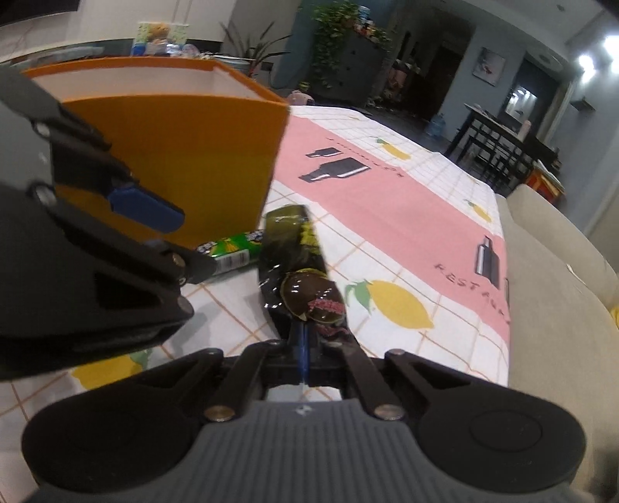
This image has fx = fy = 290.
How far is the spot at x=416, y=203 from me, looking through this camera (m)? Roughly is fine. 0.42 meters or so.
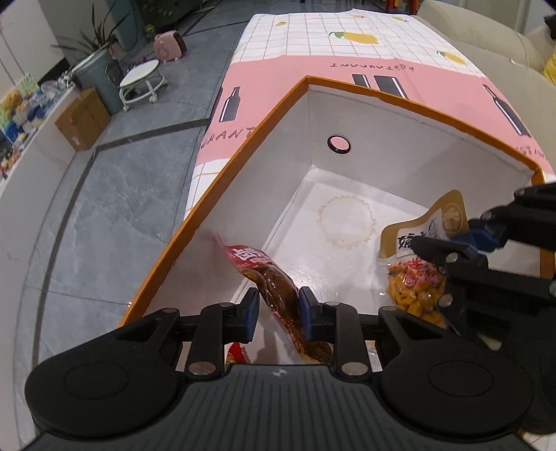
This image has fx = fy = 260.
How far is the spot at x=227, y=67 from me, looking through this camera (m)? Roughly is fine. 1.24 meters or so.
